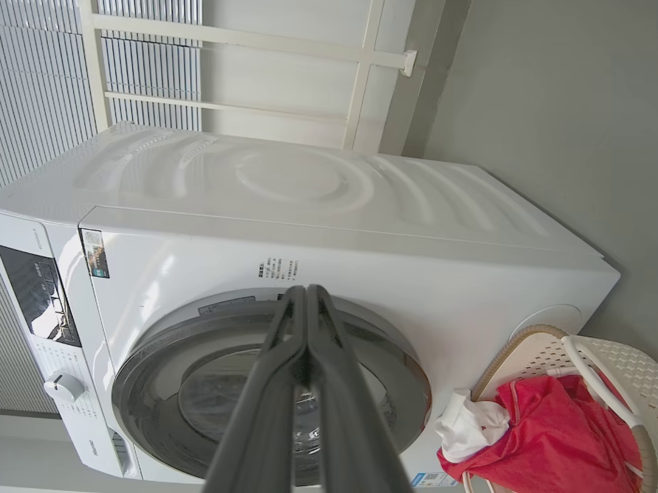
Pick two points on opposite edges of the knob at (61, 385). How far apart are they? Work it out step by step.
True size ~ 5.2 cm
Endpoints: (49, 377), (77, 397)
Size in pixels = sqrt((77 - 49)**2 + (397 - 377)**2) = 34 px
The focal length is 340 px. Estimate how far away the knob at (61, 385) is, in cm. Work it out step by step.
Depth = focal length * true size / size in pixels = 340 * 5.2 / 34 = 52.0 cm
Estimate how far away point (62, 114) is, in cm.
127.3
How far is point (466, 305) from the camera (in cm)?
46.8
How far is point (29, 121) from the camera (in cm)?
128.9
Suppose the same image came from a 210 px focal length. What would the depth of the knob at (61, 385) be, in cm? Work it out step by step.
Depth = focal length * true size / size in pixels = 210 * 5.2 / 34 = 32.1 cm
